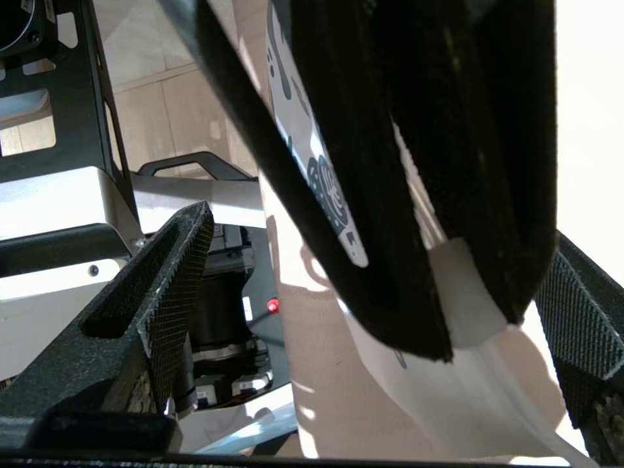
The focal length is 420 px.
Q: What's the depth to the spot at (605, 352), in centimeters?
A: Maybe 7.4 cm.
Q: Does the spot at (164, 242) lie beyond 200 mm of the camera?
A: No.
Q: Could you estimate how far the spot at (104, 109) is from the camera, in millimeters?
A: About 386 mm from the camera.
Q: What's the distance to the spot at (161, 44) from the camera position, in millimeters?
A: I'd estimate 1058 mm.
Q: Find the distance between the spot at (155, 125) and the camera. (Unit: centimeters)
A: Looks like 105.0 cm.
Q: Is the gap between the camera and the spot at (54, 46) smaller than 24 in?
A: Yes.
